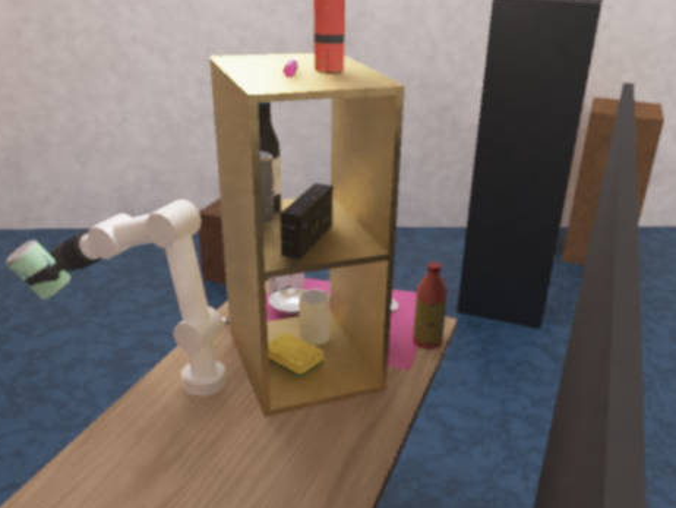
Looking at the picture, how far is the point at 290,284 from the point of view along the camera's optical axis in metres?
1.707

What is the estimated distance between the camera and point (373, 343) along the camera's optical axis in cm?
134.8

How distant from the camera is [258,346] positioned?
123.0cm

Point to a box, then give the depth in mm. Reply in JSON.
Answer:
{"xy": [306, 220], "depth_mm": 1184}

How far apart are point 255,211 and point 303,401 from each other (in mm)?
416

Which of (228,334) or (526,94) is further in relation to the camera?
(526,94)

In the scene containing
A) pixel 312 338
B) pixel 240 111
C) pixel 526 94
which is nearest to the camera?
pixel 240 111

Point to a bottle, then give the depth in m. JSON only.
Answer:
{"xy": [430, 309], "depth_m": 1.446}

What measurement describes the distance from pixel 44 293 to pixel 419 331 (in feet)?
2.649

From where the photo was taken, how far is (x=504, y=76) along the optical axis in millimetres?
2633

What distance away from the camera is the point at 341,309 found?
1521 mm

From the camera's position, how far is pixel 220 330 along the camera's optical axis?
1319mm

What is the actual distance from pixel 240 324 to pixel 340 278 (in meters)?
0.253

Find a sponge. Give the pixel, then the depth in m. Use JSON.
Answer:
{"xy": [294, 355], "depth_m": 1.385}

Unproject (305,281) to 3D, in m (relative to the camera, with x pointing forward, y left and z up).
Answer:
(1.776, 0.087, -0.074)

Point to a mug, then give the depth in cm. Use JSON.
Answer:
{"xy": [313, 316], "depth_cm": 144.6}

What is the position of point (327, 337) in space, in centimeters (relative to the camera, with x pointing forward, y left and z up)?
(148.8, 2.4, -18.7)

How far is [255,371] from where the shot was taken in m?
1.297

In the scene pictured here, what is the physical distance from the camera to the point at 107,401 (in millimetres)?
2506

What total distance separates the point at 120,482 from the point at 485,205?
6.879 feet

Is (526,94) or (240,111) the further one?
(526,94)
